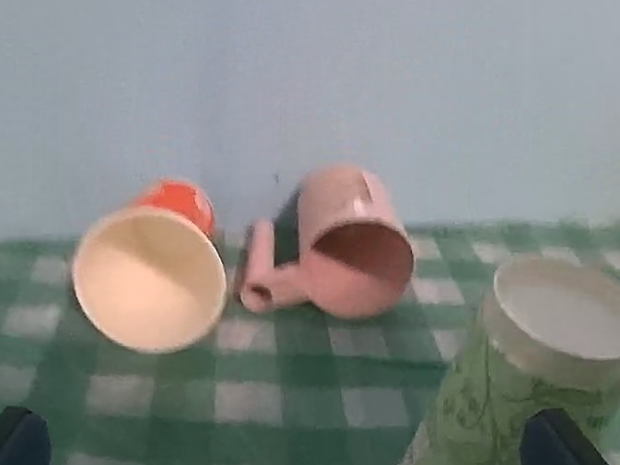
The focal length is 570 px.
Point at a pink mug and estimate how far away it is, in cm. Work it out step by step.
Location: (355, 265)
Opposite edges: (325, 311), (335, 165)
Size in the image = sqrt((335 - 325)^2 + (311 - 165)^2) = 146 px
Actual size: about 10.7 cm
Depth = focal length * actual size / size in the image = 570 * 10.7 / 146 = 41.8 cm
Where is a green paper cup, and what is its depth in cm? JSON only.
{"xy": [556, 332], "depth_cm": 16.3}
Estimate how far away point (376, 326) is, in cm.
37.1
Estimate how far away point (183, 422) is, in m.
0.286
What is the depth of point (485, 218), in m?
0.494
